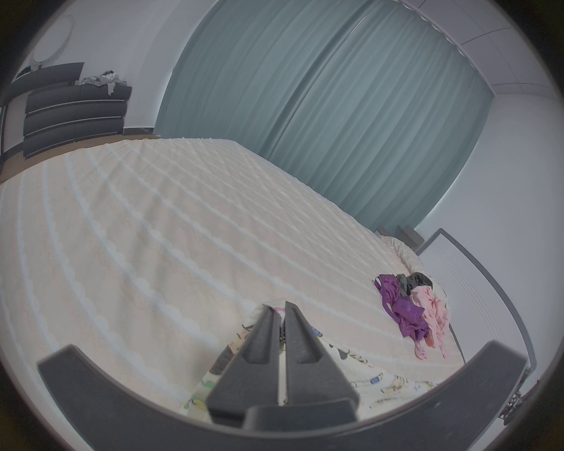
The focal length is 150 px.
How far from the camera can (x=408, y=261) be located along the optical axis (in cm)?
86.3

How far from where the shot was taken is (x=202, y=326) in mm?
158

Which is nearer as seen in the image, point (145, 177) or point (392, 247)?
point (145, 177)

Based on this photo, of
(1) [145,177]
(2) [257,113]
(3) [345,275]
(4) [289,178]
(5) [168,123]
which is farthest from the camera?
(5) [168,123]

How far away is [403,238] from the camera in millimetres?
1341

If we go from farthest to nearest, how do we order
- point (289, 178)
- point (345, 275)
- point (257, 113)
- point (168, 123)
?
point (168, 123) → point (257, 113) → point (289, 178) → point (345, 275)

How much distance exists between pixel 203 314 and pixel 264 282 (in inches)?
4.76

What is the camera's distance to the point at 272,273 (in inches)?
11.55

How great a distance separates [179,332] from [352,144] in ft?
4.853

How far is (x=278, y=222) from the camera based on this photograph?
460mm

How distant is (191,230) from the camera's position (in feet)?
0.865

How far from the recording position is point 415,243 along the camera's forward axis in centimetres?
120.0

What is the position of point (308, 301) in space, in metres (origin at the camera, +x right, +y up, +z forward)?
(0.054, -0.151, 0.282)

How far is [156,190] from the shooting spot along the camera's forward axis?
281 millimetres

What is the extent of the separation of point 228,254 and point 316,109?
1.339m

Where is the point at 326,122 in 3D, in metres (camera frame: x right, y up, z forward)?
(0.374, 0.857, 1.093)

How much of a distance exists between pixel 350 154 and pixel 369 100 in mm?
517

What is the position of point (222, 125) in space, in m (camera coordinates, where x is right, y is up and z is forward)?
(-0.549, 0.943, 1.226)

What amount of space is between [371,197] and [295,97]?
3.641 ft

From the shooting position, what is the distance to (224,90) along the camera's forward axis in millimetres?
1066

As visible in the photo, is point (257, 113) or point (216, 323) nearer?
point (216, 323)

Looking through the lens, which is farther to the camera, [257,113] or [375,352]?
[257,113]

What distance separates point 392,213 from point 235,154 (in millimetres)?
1553
